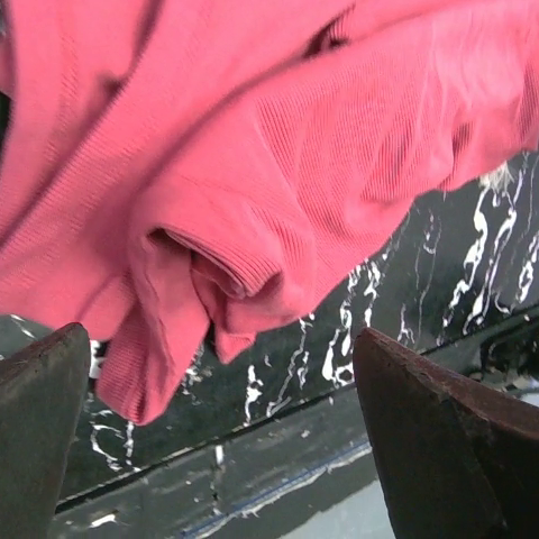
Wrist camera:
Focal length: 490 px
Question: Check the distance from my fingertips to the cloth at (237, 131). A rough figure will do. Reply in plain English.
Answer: That's about 9 cm.

